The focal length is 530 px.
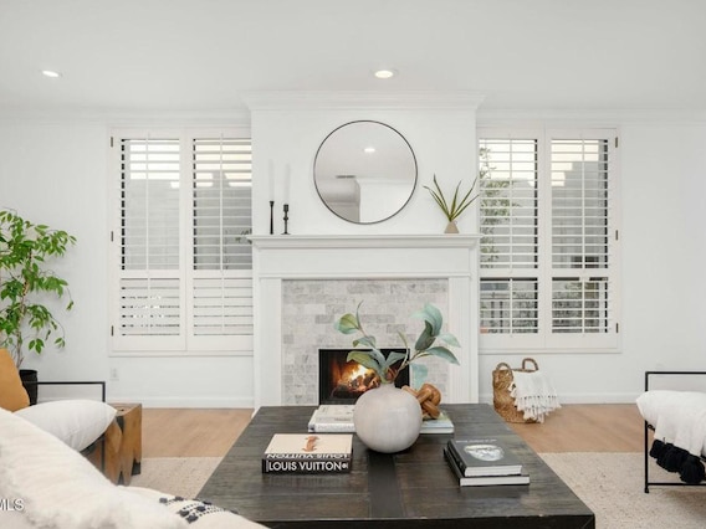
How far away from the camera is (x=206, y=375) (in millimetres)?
4663

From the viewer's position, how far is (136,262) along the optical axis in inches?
186

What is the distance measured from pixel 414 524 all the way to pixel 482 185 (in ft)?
11.8

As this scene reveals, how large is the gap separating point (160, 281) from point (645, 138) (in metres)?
4.43

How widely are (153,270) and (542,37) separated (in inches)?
139

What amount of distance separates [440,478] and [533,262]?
3.24m

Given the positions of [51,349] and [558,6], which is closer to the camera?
[558,6]

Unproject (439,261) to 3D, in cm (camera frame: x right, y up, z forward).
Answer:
(69, 2, 424)

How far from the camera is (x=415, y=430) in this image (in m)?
1.97

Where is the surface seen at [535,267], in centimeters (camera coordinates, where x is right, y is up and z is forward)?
(160, -3, 466)

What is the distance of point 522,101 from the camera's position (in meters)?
4.35

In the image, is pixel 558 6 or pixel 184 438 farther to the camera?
pixel 184 438

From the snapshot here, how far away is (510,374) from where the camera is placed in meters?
4.21

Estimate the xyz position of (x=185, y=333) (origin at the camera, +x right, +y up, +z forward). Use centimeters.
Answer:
(-144, -60, 466)

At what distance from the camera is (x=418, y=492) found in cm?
167

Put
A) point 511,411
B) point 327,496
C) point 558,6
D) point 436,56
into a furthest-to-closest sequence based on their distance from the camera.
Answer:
point 511,411
point 436,56
point 558,6
point 327,496

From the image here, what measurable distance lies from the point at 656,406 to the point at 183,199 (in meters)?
3.86

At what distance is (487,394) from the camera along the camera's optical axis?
15.1 ft

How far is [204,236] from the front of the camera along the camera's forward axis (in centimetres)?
471

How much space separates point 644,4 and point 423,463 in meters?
2.55

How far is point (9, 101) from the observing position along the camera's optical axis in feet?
14.5

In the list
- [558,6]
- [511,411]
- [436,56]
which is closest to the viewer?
[558,6]
